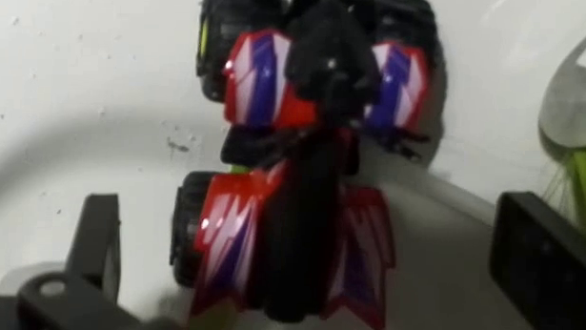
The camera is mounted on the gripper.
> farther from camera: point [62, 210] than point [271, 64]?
Yep
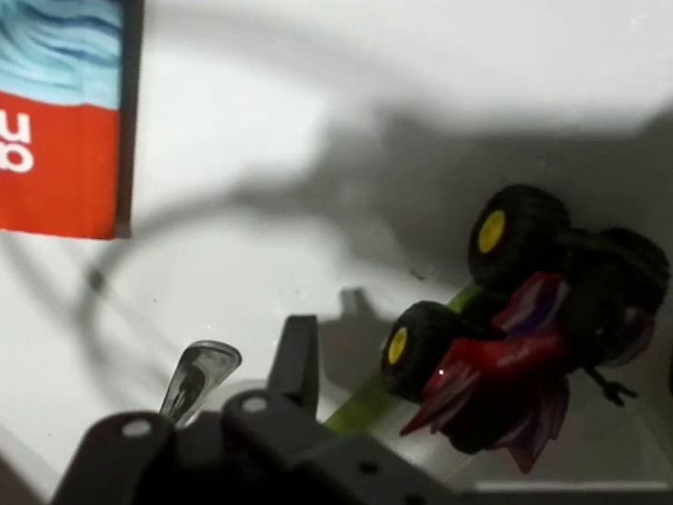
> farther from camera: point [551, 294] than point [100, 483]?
Yep
